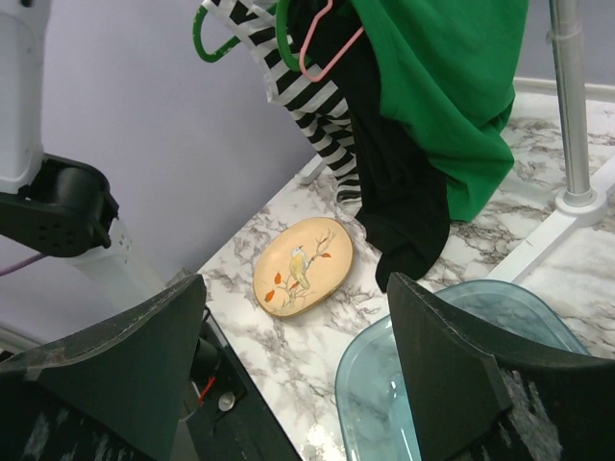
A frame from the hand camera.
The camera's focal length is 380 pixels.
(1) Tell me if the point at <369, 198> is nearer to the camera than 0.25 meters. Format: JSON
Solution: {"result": false}
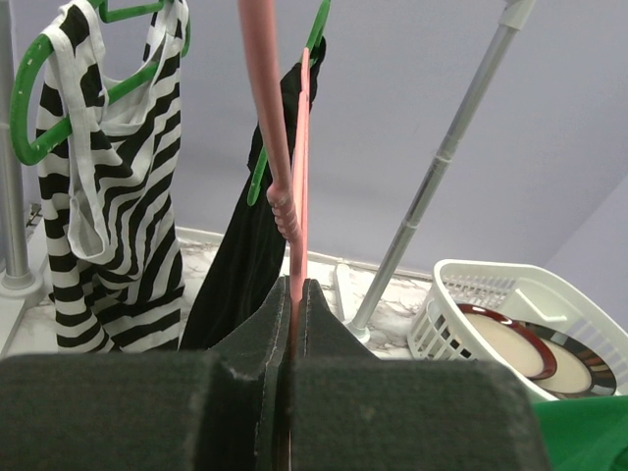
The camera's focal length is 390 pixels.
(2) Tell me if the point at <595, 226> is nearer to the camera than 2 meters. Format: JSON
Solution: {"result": true}
